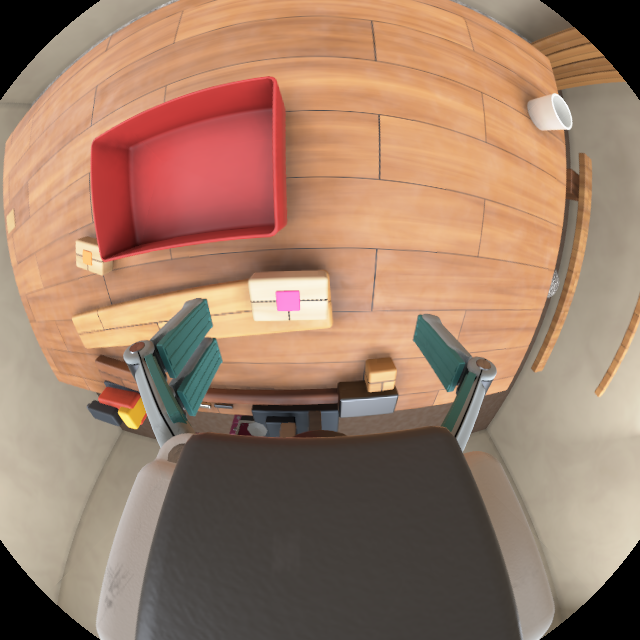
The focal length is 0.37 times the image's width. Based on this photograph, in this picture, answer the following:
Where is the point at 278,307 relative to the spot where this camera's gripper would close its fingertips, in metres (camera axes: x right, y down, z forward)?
(-0.050, -0.021, 0.159)

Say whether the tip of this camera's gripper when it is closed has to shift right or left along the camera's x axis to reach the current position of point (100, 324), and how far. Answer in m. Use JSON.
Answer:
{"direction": "left", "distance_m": 0.452}

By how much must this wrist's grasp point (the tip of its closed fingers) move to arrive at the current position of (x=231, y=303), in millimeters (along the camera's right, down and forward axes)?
(-127, -30, 194)

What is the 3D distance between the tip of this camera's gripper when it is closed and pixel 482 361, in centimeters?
8.9

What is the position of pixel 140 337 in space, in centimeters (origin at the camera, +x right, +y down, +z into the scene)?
(-33.9, 3.3, 35.0)

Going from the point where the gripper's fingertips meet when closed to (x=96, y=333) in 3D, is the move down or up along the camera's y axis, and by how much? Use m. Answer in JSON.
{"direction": "down", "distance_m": 0.024}

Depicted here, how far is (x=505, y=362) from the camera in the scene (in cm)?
44.1

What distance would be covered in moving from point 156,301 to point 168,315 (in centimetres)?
3.2

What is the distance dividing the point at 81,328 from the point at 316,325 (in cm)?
54.1

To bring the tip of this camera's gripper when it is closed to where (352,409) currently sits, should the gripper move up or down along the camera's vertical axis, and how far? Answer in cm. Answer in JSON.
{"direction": "down", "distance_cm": 15.7}

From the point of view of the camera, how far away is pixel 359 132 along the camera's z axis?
0.238m

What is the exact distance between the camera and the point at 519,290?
0.352m

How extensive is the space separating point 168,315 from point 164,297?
32mm

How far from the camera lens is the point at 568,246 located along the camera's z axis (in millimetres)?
959

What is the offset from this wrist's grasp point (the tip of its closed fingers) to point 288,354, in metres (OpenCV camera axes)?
(-0.052, 0.054, 0.267)

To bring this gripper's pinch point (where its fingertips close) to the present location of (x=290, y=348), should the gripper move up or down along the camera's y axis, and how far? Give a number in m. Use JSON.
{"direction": "down", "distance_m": 0.043}

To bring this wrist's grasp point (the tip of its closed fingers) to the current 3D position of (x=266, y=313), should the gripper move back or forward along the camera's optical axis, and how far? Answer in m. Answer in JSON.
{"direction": "forward", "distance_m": 0.165}

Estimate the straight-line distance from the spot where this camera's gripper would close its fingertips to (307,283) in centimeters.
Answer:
15.6

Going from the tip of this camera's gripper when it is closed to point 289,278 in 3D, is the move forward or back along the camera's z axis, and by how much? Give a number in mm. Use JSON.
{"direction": "forward", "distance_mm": 146}

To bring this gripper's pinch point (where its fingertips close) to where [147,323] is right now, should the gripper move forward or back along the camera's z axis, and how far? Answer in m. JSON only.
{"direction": "forward", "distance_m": 0.204}
